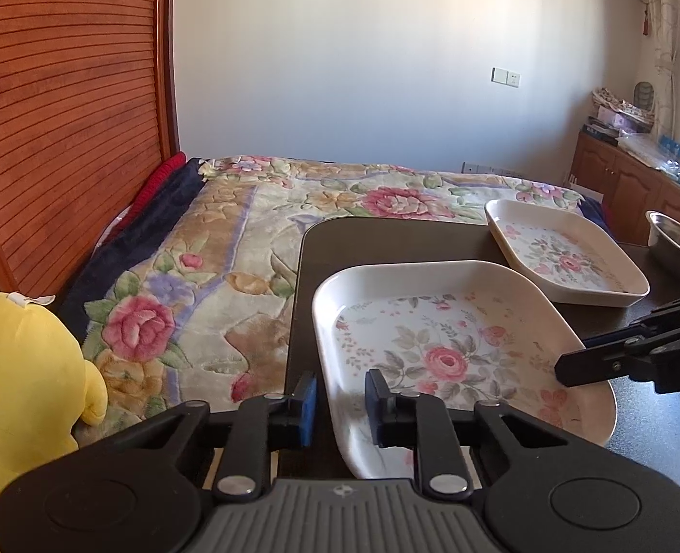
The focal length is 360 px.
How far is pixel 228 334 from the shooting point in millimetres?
516

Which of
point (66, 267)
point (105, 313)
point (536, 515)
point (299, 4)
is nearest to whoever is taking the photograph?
point (536, 515)

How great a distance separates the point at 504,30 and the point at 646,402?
1.988 metres

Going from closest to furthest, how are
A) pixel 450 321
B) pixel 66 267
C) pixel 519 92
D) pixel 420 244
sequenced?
pixel 450 321 → pixel 420 244 → pixel 66 267 → pixel 519 92

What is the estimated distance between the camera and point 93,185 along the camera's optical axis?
0.588m

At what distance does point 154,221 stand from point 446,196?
81.9 cm

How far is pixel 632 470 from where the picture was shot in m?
0.047

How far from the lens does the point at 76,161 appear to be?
1.706 ft

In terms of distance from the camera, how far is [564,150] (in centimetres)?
176.1

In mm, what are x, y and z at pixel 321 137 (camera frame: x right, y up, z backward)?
(-95, 723, -1786)

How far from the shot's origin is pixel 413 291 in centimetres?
21.5

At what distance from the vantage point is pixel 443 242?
284 millimetres

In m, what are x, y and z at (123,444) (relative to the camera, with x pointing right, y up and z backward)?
(-0.049, -0.037, -0.064)

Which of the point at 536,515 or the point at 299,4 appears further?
the point at 299,4

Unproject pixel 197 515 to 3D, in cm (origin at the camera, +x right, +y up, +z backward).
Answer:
(-2.4, -3.9, -4.7)

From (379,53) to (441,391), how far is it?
5.939 ft

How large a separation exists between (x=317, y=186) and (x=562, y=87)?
5.373 ft

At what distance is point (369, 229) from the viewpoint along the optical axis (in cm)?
29.4

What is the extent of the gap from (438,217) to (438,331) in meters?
0.776

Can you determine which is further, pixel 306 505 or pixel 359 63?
pixel 359 63

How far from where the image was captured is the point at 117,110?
627mm

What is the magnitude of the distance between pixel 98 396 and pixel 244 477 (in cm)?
41.4

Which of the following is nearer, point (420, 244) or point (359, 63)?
point (420, 244)
